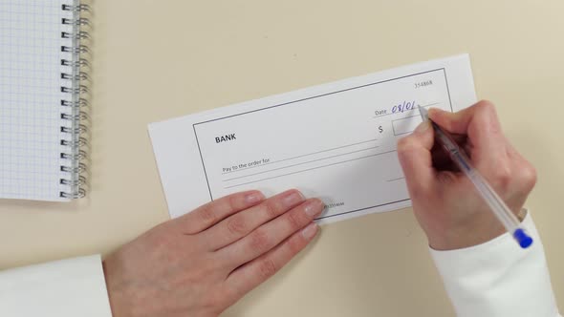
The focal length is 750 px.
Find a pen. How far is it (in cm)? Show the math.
Pixel: (480, 183)
Edge pixels: (419, 107), (529, 245)
Apparent size = √((529 − 419)² + (245 − 107)²) = 176 px
True size ≈ 12.2 cm
Distance = focal length × true size / apparent size = 750 × 12.2 / 176 = 52.0 cm
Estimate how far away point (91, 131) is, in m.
0.65
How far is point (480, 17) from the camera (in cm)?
63.6
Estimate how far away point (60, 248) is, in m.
0.66
